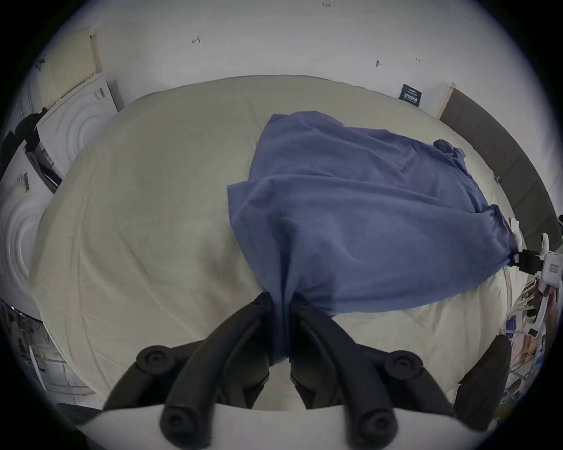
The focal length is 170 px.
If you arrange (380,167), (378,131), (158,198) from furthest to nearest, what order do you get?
(378,131), (380,167), (158,198)

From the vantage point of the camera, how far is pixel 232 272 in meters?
0.15

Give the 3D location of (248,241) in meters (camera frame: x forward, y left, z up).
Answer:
(0.152, 0.031, -0.014)

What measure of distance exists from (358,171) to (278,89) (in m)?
0.43

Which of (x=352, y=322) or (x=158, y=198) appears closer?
(x=352, y=322)

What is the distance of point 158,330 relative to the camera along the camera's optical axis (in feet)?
0.36

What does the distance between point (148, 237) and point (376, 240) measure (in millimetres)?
264

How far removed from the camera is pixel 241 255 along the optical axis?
154 mm

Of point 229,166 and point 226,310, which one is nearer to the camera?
point 226,310

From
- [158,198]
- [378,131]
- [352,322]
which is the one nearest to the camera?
[352,322]

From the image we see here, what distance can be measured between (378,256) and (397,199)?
0.10 meters

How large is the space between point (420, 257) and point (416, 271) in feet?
0.07

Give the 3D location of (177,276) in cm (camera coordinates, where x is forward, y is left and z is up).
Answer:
(13.9, 10.3, -5.0)

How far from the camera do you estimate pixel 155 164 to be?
0.21m

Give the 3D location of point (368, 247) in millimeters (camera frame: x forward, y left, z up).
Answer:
(164, -94, -24)

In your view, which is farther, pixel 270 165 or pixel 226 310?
pixel 270 165

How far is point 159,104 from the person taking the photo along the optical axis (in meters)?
0.41

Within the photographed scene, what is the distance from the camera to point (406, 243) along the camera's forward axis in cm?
16.9

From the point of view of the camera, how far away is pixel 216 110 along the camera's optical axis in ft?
1.02

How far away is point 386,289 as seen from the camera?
14.8 cm

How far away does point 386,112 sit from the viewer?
0.42m

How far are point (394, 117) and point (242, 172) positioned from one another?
56.3cm

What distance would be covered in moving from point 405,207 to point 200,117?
43.2 centimetres
